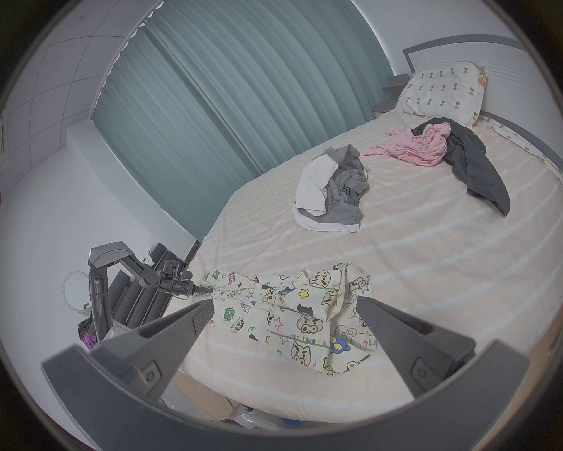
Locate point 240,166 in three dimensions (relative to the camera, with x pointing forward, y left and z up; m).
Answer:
(1.578, 0.442, 0.653)

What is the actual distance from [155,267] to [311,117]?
2592mm

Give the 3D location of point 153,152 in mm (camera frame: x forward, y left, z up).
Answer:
(1450, 1619, 928)

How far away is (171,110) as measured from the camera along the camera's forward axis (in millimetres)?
1160

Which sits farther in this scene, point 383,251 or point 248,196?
point 248,196

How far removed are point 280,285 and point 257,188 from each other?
0.92 meters

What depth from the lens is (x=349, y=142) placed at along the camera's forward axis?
839mm

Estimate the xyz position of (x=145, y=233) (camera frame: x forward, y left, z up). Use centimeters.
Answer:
(169.2, 191.2, -10.6)

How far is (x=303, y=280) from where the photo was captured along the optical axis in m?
0.35

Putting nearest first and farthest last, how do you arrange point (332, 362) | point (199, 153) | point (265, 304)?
point (332, 362)
point (265, 304)
point (199, 153)

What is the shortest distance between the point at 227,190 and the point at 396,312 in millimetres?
1936

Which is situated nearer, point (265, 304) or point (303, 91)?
point (265, 304)

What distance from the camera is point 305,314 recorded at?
266mm

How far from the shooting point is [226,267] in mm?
615

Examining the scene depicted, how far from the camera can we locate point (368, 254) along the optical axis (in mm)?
320

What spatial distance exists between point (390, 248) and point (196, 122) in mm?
1880

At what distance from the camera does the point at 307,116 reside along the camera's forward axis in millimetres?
1220

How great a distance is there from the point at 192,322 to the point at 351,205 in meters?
0.41

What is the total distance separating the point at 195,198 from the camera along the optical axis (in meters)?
1.89

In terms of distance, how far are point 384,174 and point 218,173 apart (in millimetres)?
1686

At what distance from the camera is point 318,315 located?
0.799ft

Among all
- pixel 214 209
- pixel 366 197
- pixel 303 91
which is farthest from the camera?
pixel 214 209

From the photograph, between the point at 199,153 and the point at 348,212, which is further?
the point at 199,153
